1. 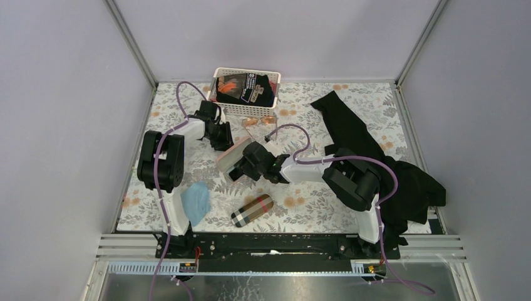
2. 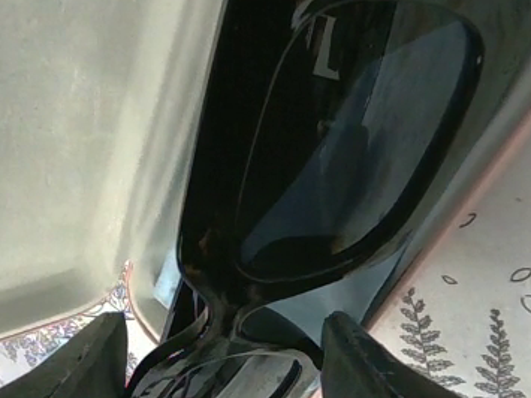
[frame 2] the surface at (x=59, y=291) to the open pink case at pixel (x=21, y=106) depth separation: 6 cm
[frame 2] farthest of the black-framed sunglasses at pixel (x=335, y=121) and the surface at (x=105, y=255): the surface at (x=105, y=255)
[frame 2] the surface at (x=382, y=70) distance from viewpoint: 11 cm
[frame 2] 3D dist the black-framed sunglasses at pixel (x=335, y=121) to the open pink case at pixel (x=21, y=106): 7 cm
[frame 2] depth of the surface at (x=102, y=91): 16 cm
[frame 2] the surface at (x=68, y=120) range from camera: 15 cm
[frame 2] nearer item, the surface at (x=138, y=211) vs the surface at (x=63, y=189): the surface at (x=63, y=189)
